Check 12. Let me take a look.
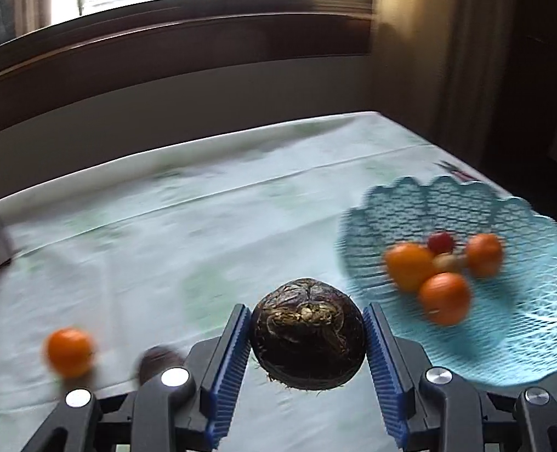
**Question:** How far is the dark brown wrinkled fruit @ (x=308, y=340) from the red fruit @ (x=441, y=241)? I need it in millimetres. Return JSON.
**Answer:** {"result_mm": 216}

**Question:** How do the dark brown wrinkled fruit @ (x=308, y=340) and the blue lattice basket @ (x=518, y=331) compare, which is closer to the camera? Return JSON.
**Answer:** {"result": "dark brown wrinkled fruit"}

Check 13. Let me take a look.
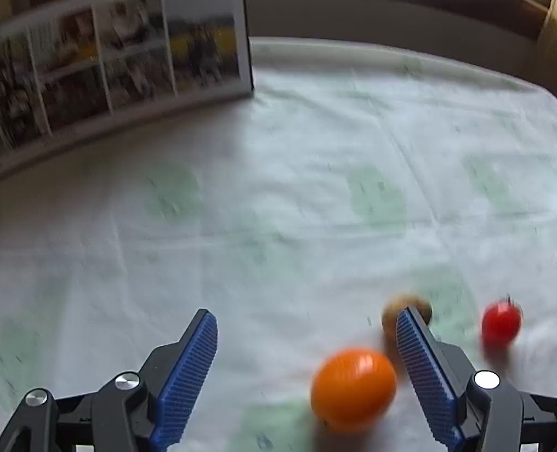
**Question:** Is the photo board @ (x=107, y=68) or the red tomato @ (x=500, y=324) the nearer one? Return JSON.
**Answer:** {"result": "red tomato"}

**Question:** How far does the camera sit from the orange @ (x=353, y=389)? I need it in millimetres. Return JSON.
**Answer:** {"result_mm": 125}

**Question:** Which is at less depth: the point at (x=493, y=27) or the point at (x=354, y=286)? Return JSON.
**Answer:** {"result": "point at (x=354, y=286)"}

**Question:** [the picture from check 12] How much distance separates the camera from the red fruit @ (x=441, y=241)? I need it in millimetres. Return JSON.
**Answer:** {"result_mm": 271}

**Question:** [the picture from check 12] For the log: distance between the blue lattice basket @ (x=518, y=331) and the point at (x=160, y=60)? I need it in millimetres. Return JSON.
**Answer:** {"result_mm": 729}

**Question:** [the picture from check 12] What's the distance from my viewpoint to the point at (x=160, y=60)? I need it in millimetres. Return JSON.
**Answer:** {"result_mm": 608}

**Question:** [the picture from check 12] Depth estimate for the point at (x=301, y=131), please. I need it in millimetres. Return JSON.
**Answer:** {"result_mm": 498}

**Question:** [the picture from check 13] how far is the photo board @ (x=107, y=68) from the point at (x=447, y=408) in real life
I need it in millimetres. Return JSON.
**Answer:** {"result_mm": 335}

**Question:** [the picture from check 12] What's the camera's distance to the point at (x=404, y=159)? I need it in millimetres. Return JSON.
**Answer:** {"result_mm": 440}

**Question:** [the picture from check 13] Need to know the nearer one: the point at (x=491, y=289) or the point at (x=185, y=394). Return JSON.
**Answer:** {"result": "point at (x=185, y=394)"}

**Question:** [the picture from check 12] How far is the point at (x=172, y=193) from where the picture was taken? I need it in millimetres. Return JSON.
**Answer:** {"result_mm": 380}

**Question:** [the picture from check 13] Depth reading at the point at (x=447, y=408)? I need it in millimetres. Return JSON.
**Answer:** {"result_mm": 67}

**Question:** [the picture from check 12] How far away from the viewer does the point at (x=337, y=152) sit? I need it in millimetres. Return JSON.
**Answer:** {"result_mm": 453}

